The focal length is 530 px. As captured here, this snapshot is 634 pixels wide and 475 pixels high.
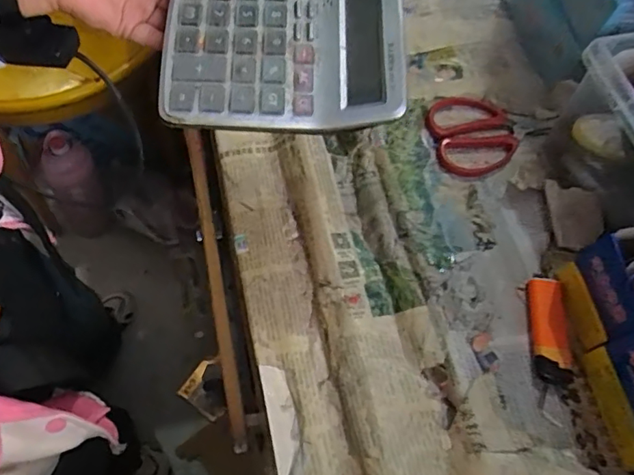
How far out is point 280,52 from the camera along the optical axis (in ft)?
1.239

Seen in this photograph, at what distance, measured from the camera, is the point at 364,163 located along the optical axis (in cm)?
52.0

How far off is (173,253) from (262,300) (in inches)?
41.30

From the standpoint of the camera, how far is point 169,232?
1.337 metres

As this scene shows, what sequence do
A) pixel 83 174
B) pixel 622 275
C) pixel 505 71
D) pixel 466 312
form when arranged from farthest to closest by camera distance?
pixel 83 174 > pixel 505 71 > pixel 466 312 > pixel 622 275

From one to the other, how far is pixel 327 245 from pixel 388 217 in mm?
59

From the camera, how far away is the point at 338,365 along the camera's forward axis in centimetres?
44.4

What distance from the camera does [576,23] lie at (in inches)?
21.40

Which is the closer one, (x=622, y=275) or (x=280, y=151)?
(x=622, y=275)

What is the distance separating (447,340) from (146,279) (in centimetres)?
111.5

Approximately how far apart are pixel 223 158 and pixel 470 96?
0.257m

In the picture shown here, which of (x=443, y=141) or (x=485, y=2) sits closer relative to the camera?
(x=443, y=141)

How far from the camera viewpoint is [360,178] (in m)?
0.516

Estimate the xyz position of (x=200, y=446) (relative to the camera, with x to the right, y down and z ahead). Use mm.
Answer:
(-279, 500, 1262)

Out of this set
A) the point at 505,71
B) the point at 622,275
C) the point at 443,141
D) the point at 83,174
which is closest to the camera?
the point at 622,275

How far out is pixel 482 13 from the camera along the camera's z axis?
24.62 inches

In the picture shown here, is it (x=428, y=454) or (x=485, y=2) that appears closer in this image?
(x=428, y=454)

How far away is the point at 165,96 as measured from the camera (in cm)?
35.7

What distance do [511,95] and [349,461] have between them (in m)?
0.381

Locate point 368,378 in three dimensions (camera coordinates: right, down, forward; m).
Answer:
(0.038, 0.110, 0.430)

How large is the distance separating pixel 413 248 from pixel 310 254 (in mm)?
89

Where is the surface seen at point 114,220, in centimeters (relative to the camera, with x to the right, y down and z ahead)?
(-57.9, -4.8, 146.6)

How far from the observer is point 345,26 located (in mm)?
388
